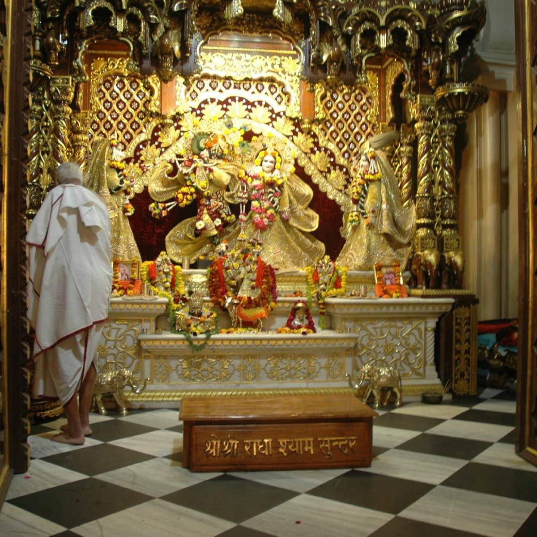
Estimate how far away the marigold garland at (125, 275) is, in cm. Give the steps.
Edges: (127, 260), (127, 296)
Physical size ~ 33.3 cm
Apparent size = 296 - 260 = 36 px
Focal length ~ 630 px
Depth = focal length * physical size / apparent size = 630 * 33.3 / 36 = 582.8 cm
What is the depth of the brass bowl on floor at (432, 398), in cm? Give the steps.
Edges: (421, 398), (442, 398)
Physical size ~ 19.8 cm
Apparent size = 442 - 421 = 21 px
Depth = focal length * physical size / apparent size = 630 * 19.8 / 21 = 594.0 cm
